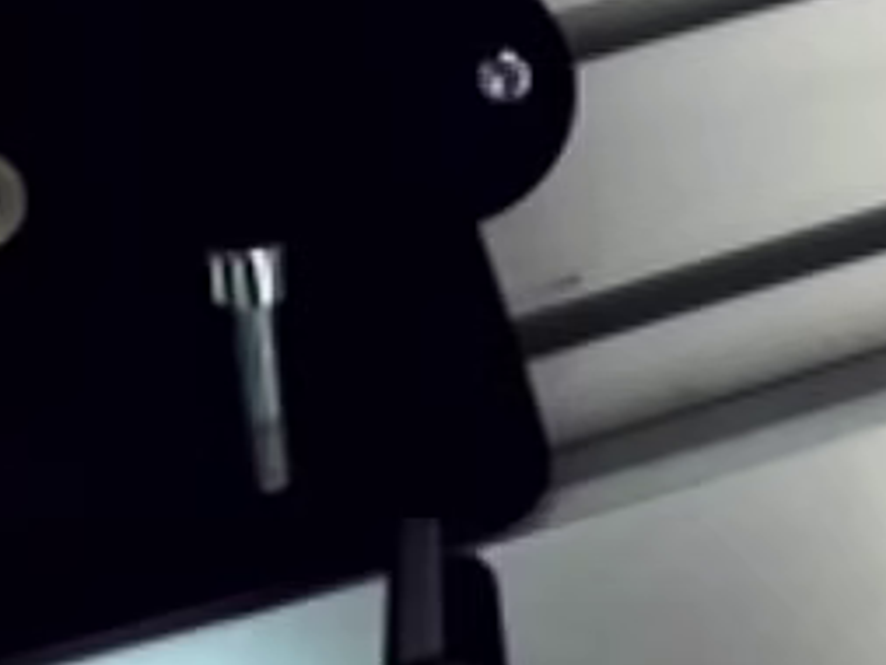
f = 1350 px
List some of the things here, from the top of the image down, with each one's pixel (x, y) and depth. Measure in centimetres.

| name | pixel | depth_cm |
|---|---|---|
| silver metal bolt | [506, 78] | 20.3 |
| silver metal bolt | [250, 285] | 21.4 |

